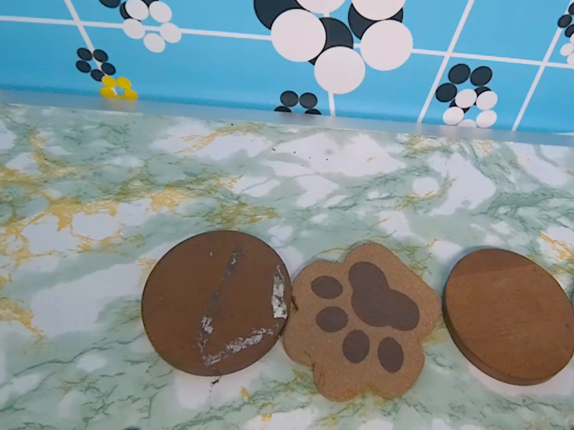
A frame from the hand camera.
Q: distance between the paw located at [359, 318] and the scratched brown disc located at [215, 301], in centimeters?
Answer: Around 11.3 centimeters.
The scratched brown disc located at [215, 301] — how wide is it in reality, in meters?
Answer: Around 0.113 meters.
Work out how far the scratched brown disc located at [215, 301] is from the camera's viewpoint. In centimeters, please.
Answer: Around 36.3 centimeters.
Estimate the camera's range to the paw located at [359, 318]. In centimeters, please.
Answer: Around 37.3 centimeters.
